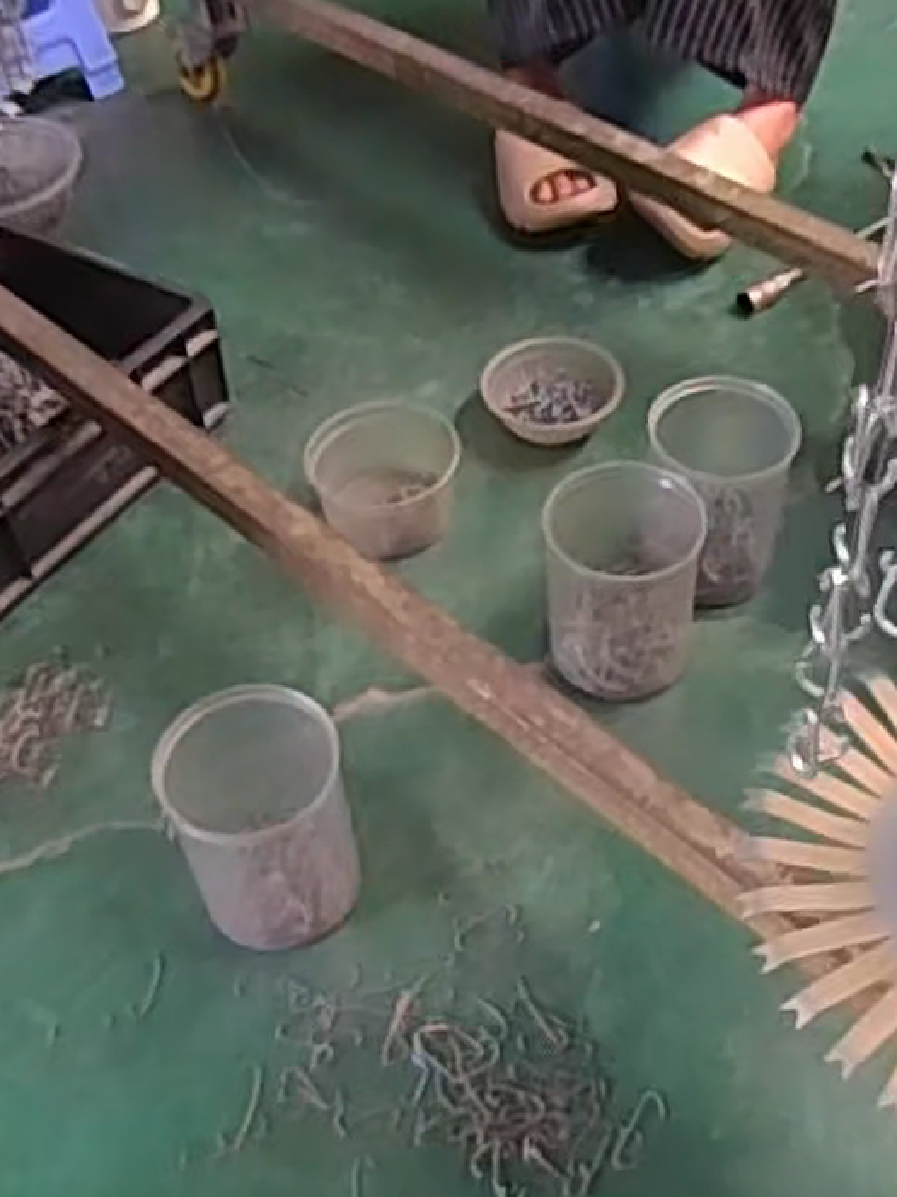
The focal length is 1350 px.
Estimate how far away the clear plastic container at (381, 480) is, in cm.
105.3
